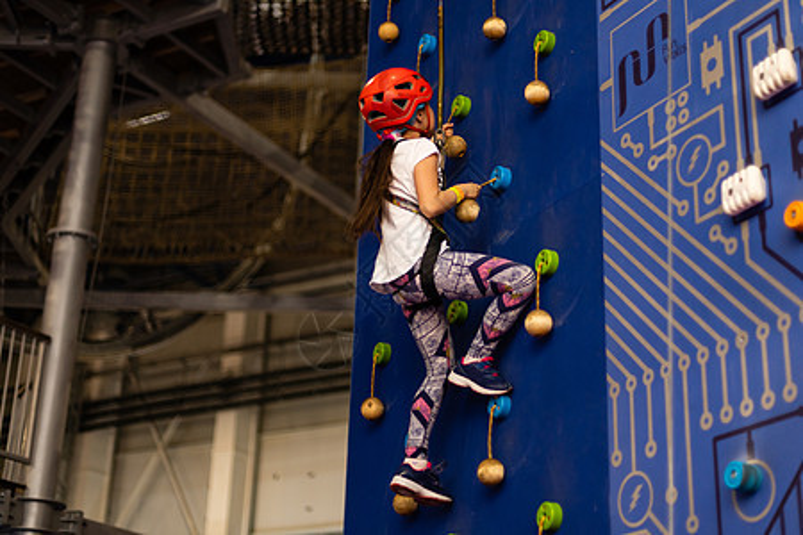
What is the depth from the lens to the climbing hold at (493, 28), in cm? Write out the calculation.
Opposite edges: (482, 28), (507, 28)
True size across the view ≈ 8.2 cm
Size in pixels = 507 - 482 = 25 px
Focal length ≈ 1140 px
Distance from the camera = focal length * true size / size in pixels = 1140 * 8.2 / 25 = 373.9 cm
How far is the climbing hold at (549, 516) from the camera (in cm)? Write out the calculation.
Opposite edges: (549, 501), (549, 532)
True size across the view ≈ 8.0 cm
Size in pixels = 532 - 501 = 31 px
Distance from the camera = focal length * true size / size in pixels = 1140 * 8.0 / 31 = 294.2 cm
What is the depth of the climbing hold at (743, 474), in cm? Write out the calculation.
Opposite edges: (722, 476), (763, 476)
True size across the view ≈ 8.5 cm
Size in pixels = 763 - 722 = 41 px
Distance from the camera = focal length * true size / size in pixels = 1140 * 8.5 / 41 = 236.3 cm
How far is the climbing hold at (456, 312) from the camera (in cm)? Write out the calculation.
Opposite edges: (456, 299), (456, 324)
True size across the view ≈ 7.6 cm
Size in pixels = 324 - 299 = 25 px
Distance from the camera = focal length * true size / size in pixels = 1140 * 7.6 / 25 = 346.6 cm
